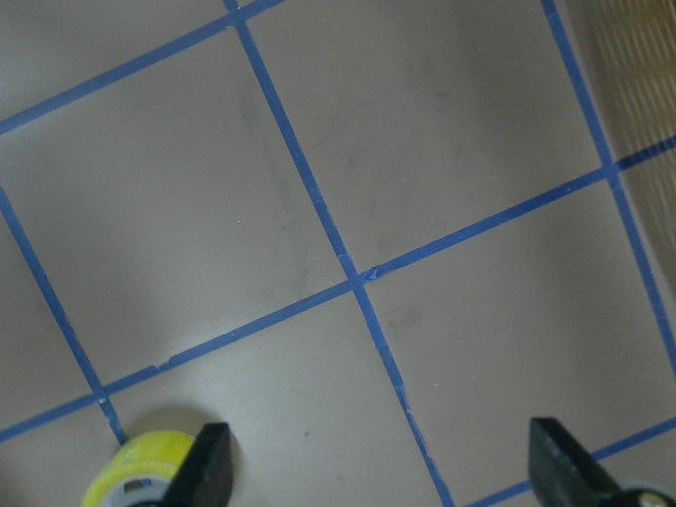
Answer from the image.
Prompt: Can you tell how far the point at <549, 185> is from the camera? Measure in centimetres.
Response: 41.7 cm or so.

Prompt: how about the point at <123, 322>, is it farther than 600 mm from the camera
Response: no

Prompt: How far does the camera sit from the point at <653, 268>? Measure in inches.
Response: About 16.8 in.

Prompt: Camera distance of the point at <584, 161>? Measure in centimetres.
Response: It's about 41.5 cm away.

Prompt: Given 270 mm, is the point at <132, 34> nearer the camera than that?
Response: no

